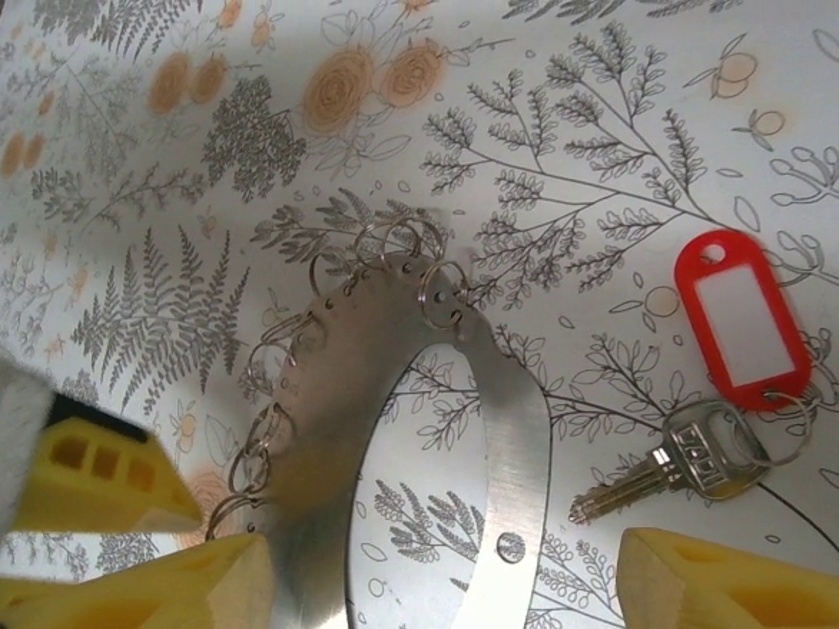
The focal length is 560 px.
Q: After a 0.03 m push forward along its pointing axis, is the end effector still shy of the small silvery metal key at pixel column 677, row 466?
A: yep
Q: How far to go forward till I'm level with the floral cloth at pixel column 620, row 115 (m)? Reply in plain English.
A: Estimated 0.116 m.
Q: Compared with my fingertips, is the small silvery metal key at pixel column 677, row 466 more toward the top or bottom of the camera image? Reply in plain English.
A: The small silvery metal key at pixel column 677, row 466 is nearer the top of the camera image than the fingertips.
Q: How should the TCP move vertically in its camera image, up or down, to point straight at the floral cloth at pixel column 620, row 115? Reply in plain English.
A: Looks like up.
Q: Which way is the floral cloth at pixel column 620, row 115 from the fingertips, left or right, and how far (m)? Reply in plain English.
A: That's 0.056 m to the right.
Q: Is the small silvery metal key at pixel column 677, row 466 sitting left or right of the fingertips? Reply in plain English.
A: Right.
